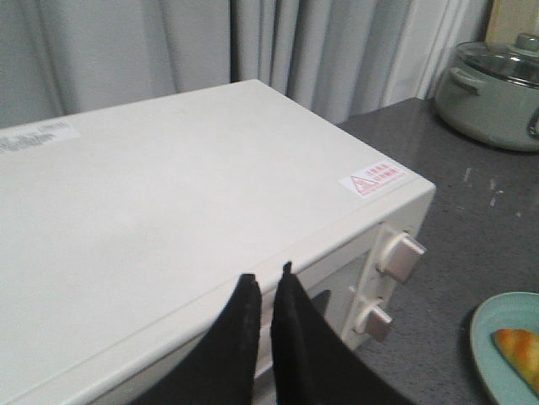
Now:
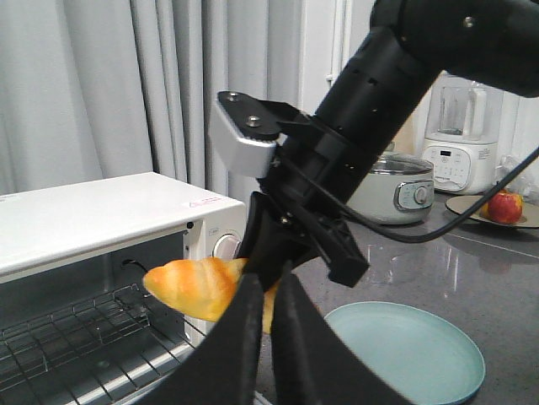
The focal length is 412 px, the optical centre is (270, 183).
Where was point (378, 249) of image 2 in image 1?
[506, 192]
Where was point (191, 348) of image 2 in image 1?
hidden
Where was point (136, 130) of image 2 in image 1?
out of view
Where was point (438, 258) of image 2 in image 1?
out of view
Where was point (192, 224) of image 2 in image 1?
[369, 232]
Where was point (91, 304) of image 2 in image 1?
hidden
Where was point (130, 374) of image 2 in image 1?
out of view
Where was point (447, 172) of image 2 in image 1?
out of view
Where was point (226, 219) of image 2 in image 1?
[409, 214]
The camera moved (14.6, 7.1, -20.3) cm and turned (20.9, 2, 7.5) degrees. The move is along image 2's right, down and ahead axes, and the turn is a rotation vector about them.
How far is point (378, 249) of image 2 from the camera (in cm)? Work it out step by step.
Match in image 1: (506, 192)
Lens distortion: small
With the camera's turn undone = (506, 192) rotated by (-20.9, -2, -7.5) degrees = (511, 316)
Disparity in x = 511 - 378 = 133 px
Pixels from centre = 511 - 270 = 241 px
Depth = (focal length * move right - pixels from centre * move ahead) / disparity = (412 * 14.6 - 241 * (-20.3)) / 133 = (6015.2 - (-4892.3)) / 133 = 10907.5 / 133 = 82.0 cm
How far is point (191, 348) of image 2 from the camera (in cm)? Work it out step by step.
Match in image 1: hidden, so can't triangulate
Estimated depth ≈ 47.2 cm
